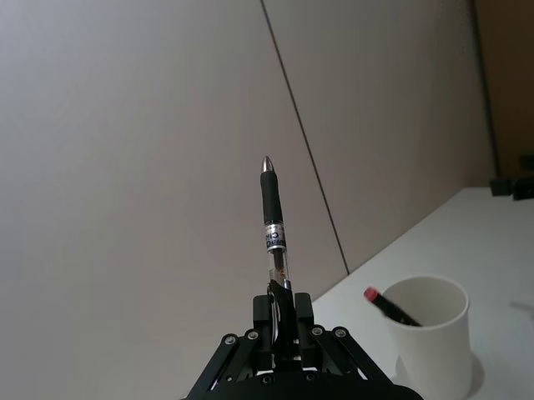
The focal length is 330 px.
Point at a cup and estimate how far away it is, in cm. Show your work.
Pixel: (435, 352)
Edges: (394, 339), (468, 336)
Span in the image = √((468 − 394)² + (339 − 336)²) = 74 px
Physical span ≈ 7.0 cm
Depth = focal length × physical span / span in the image = 330 × 7.0 / 74 = 31.2 cm
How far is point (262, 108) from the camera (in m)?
0.524
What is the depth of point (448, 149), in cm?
77.3
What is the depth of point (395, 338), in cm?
33.2
